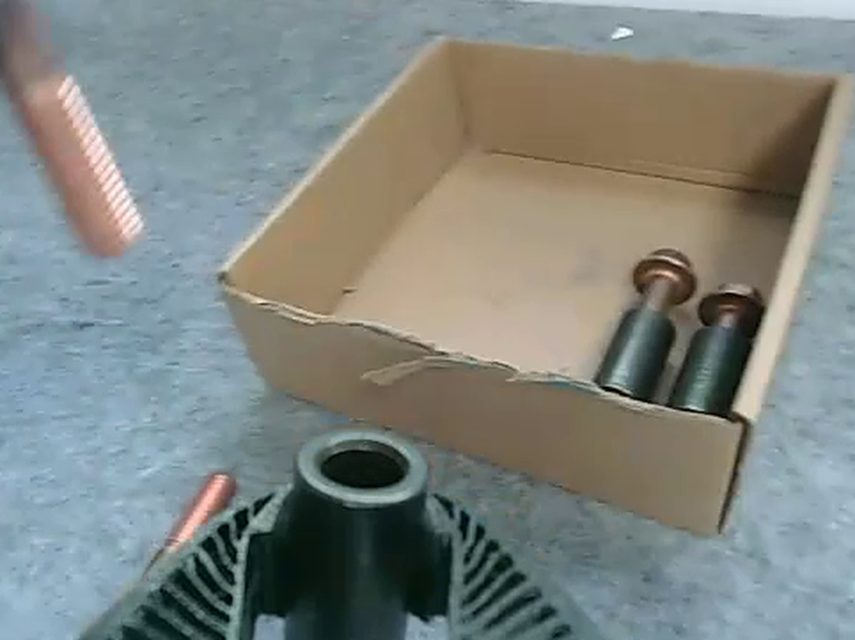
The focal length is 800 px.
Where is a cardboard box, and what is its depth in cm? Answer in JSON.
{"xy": [435, 291], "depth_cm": 29.6}
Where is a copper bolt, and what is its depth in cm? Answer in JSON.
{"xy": [664, 273], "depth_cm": 26.0}
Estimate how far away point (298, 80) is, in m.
0.439
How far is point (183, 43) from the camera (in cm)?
49.8
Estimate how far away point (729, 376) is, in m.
0.231
